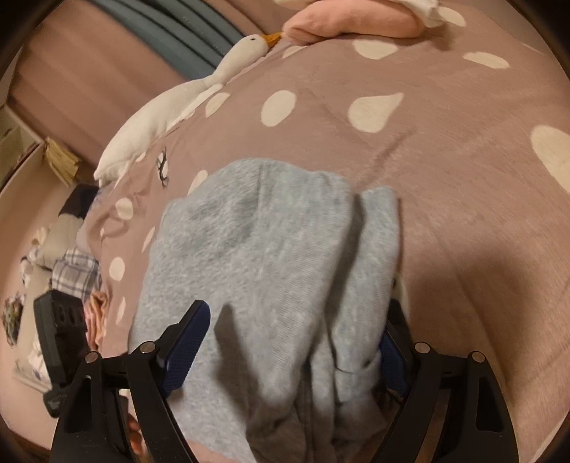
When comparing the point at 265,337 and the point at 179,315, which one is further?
the point at 179,315

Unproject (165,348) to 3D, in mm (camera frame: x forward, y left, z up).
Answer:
(71, 47, -41)

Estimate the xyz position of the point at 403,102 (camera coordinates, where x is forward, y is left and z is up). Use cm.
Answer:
(15.1, -11.1, 13.3)

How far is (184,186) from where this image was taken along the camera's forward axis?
405mm

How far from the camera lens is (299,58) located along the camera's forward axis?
0.27m

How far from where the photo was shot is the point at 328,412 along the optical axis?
72 mm

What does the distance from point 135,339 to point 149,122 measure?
0.65 meters

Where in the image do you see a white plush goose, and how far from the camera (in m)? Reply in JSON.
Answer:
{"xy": [185, 95], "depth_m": 0.538}

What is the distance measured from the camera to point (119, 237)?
1.723 ft

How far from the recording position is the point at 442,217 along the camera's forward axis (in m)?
0.10

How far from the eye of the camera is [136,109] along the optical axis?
0.92 meters

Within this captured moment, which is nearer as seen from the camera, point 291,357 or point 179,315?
point 291,357

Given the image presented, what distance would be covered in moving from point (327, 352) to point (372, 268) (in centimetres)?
4.5

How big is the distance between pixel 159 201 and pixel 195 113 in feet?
0.75

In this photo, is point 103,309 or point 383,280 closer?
point 383,280

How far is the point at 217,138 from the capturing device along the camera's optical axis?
0.36m

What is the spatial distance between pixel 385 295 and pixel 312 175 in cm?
7.2

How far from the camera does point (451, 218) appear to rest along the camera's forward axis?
0.313 feet
